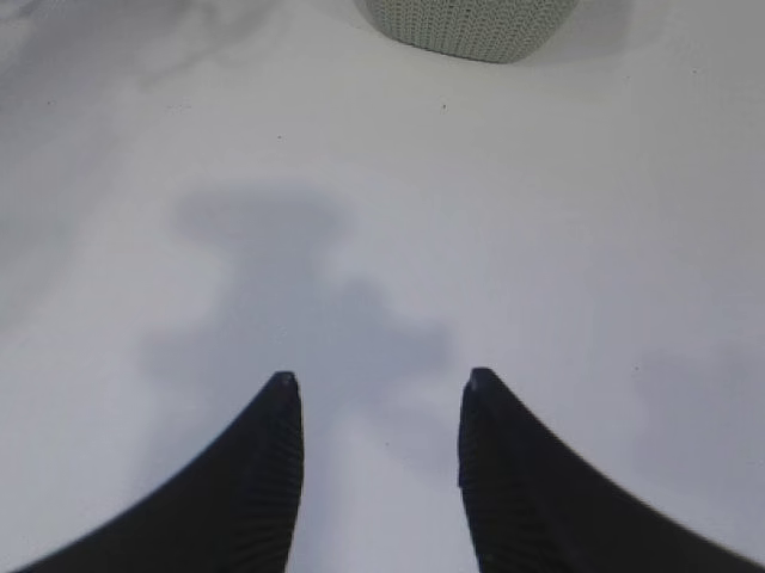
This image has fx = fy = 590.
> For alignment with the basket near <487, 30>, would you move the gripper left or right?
right
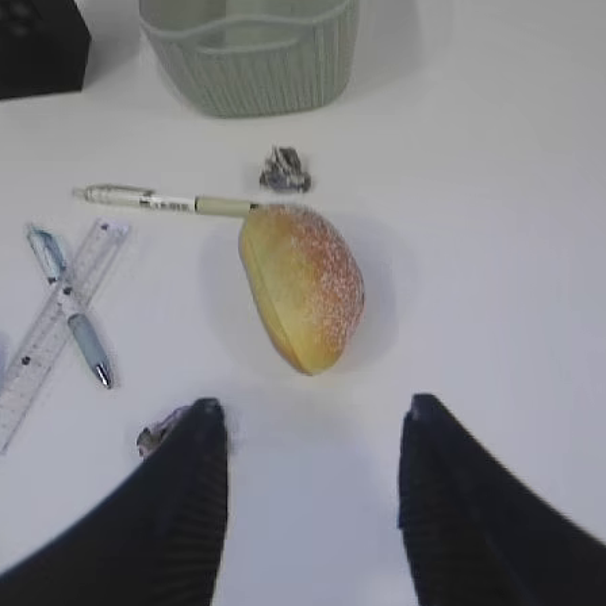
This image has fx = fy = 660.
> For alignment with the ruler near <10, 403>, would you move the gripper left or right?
left
